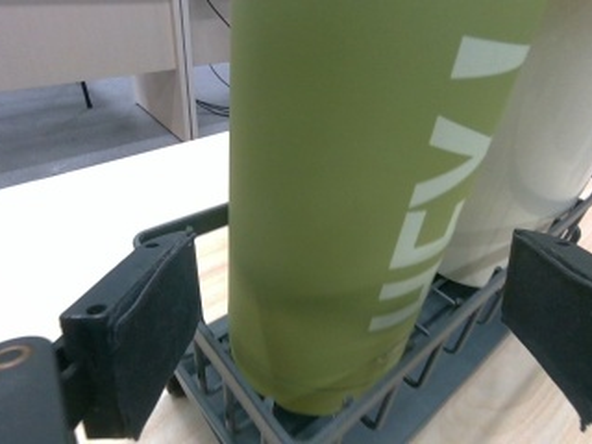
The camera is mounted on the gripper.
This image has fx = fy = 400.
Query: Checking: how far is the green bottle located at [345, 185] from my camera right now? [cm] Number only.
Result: 8.7
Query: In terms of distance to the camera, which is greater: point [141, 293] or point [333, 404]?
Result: point [333, 404]
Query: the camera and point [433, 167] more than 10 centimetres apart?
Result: no
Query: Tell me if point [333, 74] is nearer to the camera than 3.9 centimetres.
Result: no
